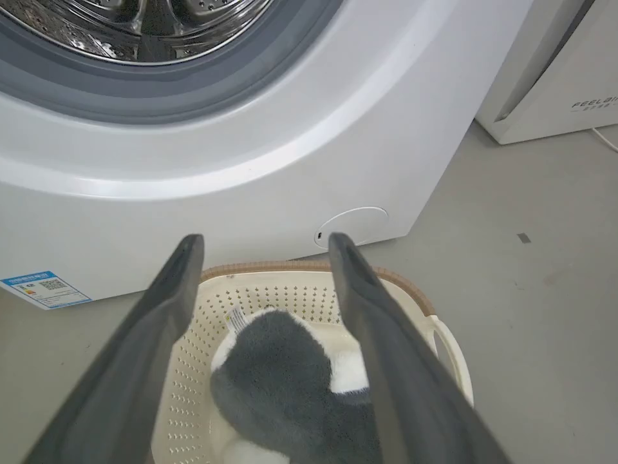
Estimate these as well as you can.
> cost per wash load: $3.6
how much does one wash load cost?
$3.6
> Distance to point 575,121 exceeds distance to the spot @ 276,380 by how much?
368 mm.
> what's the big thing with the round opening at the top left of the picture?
it's a white front-loading washing machine.
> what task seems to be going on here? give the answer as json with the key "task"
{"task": "moving laundry between a basket and a washing machine"}
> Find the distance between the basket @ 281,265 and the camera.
377 mm.
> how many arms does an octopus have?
eight arms
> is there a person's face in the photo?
no, there isn't
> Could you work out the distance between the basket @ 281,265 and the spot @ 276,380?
125 mm.
